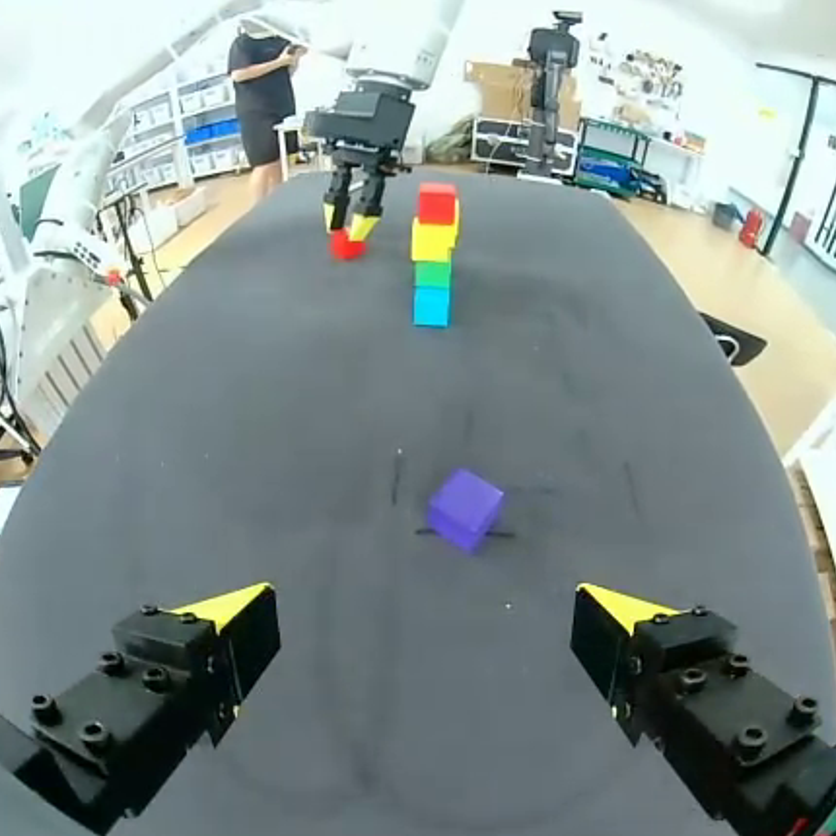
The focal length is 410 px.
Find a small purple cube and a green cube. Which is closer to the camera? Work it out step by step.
Small purple cube: pixel (463, 508), depth: about 21.2 cm
Green cube: pixel (430, 275), depth: about 32.9 cm
Comparison: 21.2 < 32.9
Closer to the camera: small purple cube
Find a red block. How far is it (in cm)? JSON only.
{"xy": [438, 197], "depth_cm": 28.7}
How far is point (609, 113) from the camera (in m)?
2.69
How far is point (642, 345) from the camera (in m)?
0.36
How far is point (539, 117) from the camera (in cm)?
174.0
